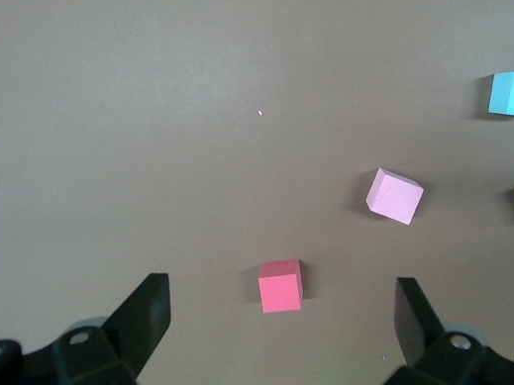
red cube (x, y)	(279, 286)
